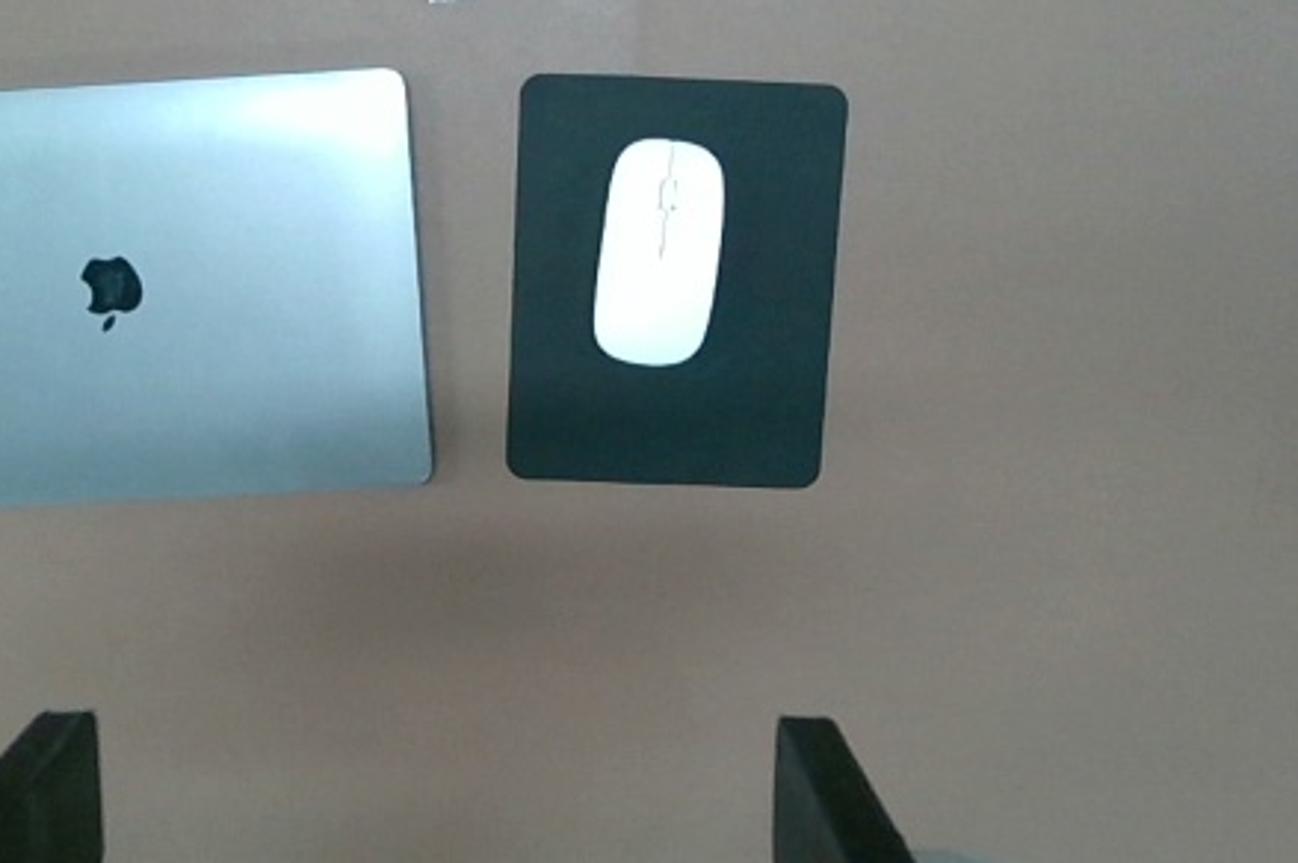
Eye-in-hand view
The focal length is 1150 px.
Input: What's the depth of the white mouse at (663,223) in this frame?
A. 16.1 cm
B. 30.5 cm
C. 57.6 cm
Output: C.
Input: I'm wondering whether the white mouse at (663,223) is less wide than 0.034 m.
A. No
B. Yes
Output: A.
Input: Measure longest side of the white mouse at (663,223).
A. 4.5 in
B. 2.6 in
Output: A.
